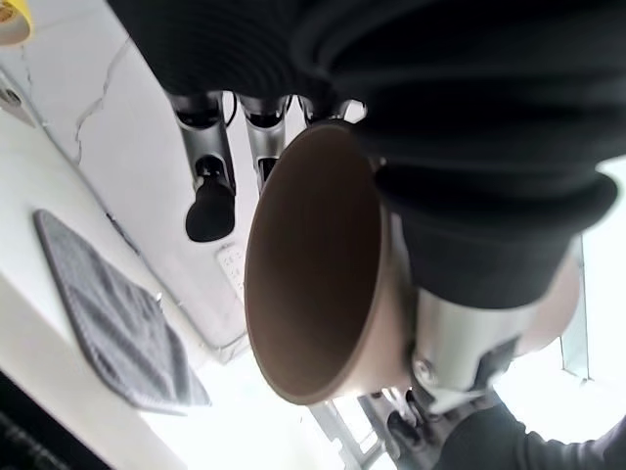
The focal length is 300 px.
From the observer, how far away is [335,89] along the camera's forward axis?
0.069 m

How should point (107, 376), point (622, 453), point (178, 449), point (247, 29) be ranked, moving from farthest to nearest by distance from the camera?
point (178, 449), point (107, 376), point (622, 453), point (247, 29)

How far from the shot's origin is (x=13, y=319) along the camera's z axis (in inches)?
7.91

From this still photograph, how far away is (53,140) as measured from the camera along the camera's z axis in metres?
0.611

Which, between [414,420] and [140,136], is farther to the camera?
[140,136]

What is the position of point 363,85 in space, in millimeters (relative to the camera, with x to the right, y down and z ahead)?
(9, -32, 57)

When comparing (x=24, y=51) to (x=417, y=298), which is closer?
(x=417, y=298)

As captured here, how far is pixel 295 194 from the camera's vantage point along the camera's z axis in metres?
0.131

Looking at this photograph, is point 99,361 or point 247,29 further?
point 99,361

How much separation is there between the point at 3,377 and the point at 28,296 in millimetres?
57

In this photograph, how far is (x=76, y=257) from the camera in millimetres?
322

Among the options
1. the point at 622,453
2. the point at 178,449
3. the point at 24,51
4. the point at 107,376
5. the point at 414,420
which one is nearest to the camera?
the point at 622,453

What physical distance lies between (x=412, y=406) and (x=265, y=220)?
4.90 inches

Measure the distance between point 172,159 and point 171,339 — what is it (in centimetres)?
45.3

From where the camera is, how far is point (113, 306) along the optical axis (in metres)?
0.329

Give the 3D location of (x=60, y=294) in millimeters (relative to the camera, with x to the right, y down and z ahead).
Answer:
(-211, 33, 250)

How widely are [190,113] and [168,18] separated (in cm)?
4.1

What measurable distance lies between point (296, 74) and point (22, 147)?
0.517m

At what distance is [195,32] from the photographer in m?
0.068

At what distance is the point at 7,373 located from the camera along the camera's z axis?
20.4 cm

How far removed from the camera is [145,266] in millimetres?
706

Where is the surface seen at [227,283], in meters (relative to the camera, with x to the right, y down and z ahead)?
(-0.245, 0.081, 0.829)

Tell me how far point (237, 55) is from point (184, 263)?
0.768 meters
